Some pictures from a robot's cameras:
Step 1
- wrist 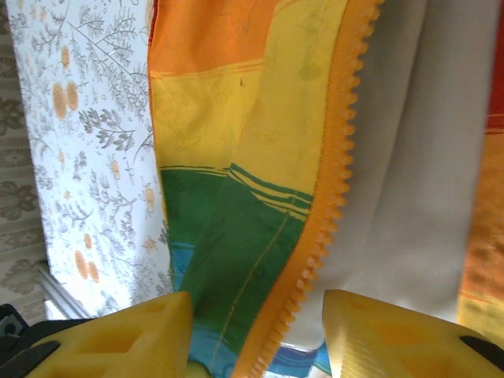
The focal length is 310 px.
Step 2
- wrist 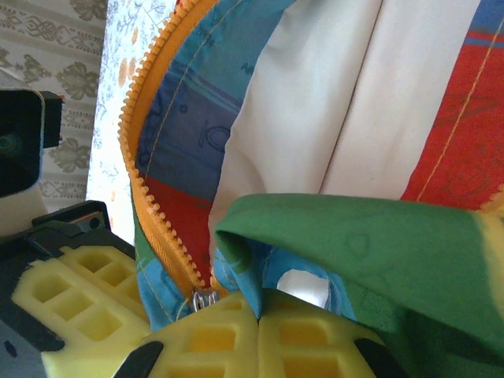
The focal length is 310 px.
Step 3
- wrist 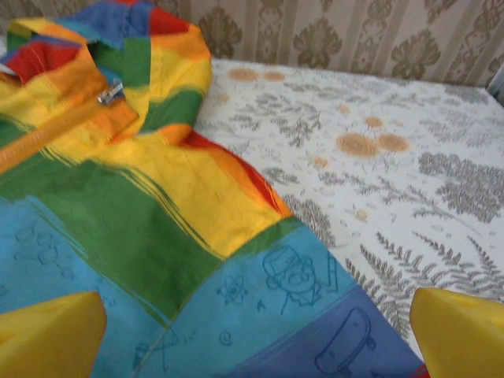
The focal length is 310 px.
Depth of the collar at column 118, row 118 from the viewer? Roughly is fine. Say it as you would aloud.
two hundred eighty-one millimetres
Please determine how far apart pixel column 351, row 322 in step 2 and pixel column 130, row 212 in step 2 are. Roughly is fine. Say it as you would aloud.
three hundred twenty-one millimetres
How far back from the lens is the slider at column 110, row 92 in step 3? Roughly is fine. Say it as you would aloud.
two hundred eighty-one millimetres
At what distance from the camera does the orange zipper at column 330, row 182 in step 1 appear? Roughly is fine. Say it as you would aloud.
eighty-six millimetres
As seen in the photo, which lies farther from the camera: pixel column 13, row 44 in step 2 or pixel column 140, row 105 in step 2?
pixel column 13, row 44 in step 2
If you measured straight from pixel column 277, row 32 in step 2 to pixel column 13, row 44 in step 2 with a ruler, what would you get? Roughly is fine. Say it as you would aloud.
five hundred forty-nine millimetres
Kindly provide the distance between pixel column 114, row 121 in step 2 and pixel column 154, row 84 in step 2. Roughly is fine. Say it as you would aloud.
three hundred seventeen millimetres
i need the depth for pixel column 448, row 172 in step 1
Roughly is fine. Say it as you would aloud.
one hundred seven millimetres
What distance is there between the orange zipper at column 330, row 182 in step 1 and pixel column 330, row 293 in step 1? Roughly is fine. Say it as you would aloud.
thirty-one millimetres
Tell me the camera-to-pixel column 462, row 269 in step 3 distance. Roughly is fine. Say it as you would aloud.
two hundred thirteen millimetres
